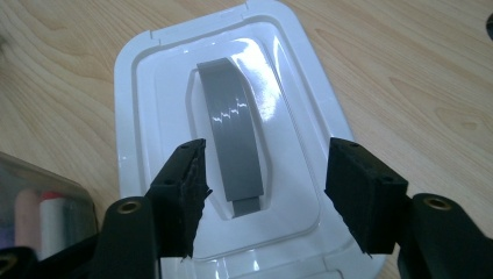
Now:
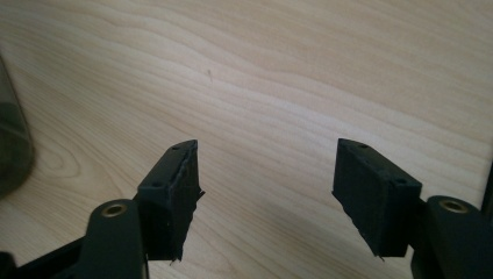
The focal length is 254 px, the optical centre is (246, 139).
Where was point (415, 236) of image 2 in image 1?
on the gripper
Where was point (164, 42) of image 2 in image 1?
out of view
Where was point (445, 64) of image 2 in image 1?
out of view
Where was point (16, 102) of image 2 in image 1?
out of view
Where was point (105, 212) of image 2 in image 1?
on the gripper
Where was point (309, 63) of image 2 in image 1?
out of view
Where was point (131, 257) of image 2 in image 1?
on the gripper
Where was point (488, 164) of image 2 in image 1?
out of view
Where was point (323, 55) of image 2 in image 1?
out of view
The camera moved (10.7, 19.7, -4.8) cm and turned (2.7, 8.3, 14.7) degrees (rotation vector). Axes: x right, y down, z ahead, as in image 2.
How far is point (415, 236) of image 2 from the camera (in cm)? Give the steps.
In image 1: it moves with the camera, so can't triangulate
Depth by eye ≈ 6.8 cm
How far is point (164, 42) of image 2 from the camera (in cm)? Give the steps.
In image 1: out of view, so can't triangulate
Depth by eye ≈ 19.4 cm
